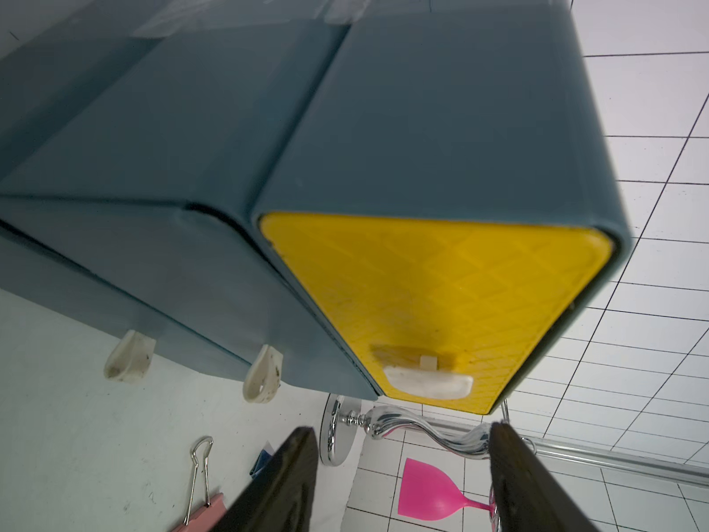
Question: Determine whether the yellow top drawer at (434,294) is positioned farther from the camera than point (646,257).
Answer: nope

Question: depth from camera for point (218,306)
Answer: 11.2 cm

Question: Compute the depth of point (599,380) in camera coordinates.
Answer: 54.8 cm

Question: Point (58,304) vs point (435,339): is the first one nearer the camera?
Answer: nope

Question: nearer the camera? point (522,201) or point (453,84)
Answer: point (522,201)

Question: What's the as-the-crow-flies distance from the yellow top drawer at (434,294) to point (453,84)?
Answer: 4.7 cm

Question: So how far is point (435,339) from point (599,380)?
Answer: 68.7 cm

